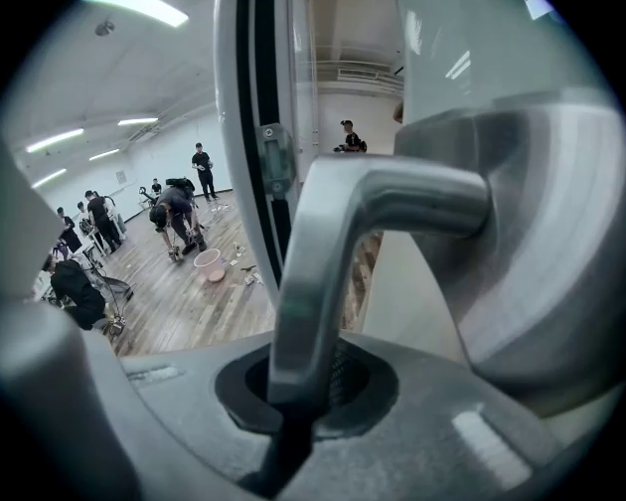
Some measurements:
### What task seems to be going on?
Opening or closing a door

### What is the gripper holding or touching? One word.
Handle

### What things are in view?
A metal lever handle, a door edge with a latch, several people in dark clothes, a pink basin, a wood-look floor and ceiling lights are in view.

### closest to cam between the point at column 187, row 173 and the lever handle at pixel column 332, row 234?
the lever handle at pixel column 332, row 234

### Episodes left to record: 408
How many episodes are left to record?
408 episodes

